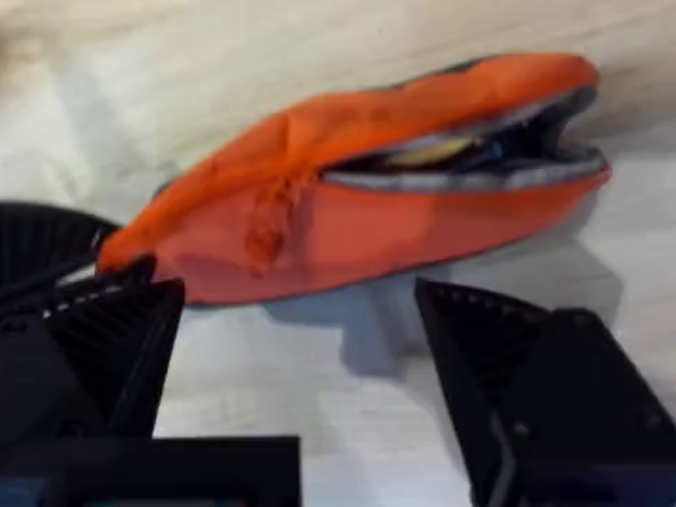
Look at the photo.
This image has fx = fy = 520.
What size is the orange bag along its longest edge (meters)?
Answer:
It measures roughly 0.188 meters.
